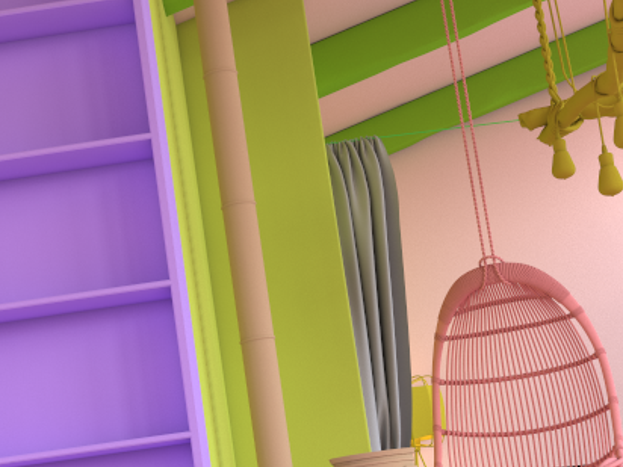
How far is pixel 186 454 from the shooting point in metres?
4.21

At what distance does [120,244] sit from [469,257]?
5600 mm

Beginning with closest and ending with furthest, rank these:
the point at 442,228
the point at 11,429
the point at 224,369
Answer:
the point at 11,429, the point at 224,369, the point at 442,228

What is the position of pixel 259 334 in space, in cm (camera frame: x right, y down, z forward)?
(-19, 36, 481)

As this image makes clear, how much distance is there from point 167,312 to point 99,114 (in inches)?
27.7

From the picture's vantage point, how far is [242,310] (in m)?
4.84

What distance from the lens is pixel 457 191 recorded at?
32.1ft

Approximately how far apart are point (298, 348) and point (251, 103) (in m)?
1.21

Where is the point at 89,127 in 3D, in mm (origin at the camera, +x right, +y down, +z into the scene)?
(-733, -349, 4438)

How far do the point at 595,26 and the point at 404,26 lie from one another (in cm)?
264

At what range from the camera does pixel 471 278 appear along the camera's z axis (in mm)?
5882

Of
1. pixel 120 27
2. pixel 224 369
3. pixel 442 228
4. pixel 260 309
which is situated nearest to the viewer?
pixel 120 27

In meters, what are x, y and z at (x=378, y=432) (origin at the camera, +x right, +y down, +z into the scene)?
(0.37, 1.11, 7.44)

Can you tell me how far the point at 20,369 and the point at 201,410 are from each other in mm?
604

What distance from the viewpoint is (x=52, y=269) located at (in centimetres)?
434

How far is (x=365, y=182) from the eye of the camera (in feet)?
25.7

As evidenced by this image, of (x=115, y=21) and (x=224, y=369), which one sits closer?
(x=115, y=21)

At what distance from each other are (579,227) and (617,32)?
4.94 meters

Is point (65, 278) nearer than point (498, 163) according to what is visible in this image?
Yes

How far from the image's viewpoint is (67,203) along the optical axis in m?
4.38

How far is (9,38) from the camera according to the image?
4.47 meters

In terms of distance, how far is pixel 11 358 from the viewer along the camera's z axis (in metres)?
4.27

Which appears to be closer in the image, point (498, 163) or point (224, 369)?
point (224, 369)
